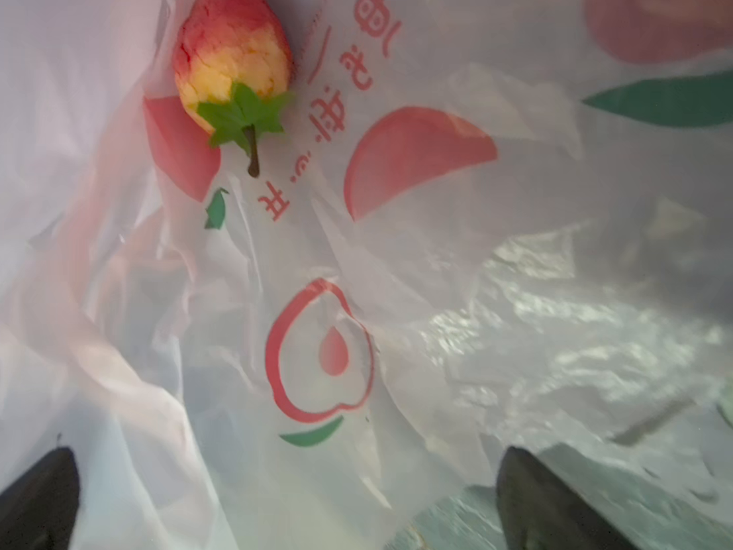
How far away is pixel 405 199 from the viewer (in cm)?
16.7

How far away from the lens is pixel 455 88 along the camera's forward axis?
0.143 m

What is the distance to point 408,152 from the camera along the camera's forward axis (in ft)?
0.526

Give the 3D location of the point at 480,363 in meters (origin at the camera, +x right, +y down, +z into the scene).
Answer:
(0.038, 0.028, 0.172)

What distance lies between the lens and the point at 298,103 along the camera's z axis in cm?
18.2

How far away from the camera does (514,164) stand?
14.1 centimetres

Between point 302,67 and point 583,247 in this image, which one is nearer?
point 583,247

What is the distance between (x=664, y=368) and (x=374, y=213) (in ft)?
0.313

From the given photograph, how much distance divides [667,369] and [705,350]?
0.010m

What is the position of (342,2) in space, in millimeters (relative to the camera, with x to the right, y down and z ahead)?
(-9, -92, 154)

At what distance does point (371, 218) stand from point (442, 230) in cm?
3.0

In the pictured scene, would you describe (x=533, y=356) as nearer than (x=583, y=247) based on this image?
No

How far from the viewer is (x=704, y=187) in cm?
11.9

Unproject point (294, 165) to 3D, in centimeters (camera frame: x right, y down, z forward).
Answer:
(-3.3, -4.7, 19.5)

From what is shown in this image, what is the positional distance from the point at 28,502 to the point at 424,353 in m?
0.139

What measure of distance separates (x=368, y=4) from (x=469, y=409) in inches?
5.55

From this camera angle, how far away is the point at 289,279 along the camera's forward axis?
0.219m

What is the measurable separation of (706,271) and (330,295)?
0.128 m

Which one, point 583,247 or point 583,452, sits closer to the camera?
point 583,247

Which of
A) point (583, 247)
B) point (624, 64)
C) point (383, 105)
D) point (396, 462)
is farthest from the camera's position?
point (396, 462)

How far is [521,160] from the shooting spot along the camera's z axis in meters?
0.140

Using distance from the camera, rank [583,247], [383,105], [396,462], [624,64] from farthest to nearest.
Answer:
[396,462]
[383,105]
[583,247]
[624,64]

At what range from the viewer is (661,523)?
155 millimetres
